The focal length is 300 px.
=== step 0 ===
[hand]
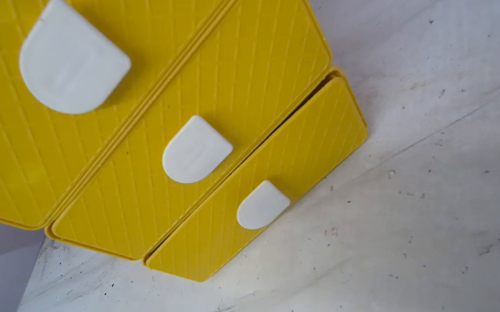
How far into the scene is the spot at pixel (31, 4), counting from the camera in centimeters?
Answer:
10.7 centimeters.
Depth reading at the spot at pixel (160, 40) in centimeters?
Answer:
13.5 centimeters.
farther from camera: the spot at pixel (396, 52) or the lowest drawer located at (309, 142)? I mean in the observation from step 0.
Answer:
The spot at pixel (396, 52).
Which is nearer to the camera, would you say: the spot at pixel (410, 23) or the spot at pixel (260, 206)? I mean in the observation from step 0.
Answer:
The spot at pixel (260, 206).
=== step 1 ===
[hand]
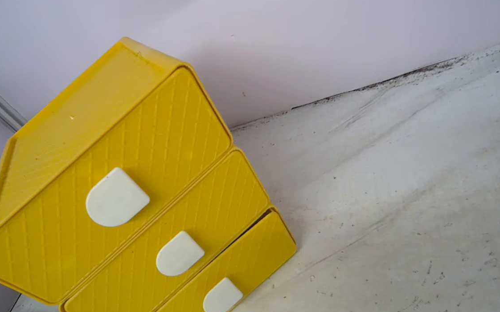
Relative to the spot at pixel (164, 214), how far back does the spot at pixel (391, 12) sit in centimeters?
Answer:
17.4 centimeters.
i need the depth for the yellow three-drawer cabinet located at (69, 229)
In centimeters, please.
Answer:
18.9 centimeters.
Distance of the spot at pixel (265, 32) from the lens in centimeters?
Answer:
43.4 centimeters.
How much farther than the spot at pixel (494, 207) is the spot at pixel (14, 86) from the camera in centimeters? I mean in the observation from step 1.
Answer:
30.9 centimeters.
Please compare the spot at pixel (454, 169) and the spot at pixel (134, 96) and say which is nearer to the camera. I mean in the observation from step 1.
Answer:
The spot at pixel (134, 96).
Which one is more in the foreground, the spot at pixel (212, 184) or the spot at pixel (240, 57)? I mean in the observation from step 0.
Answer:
The spot at pixel (240, 57).
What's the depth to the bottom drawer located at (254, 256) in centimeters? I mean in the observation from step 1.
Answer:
29.1 centimeters.
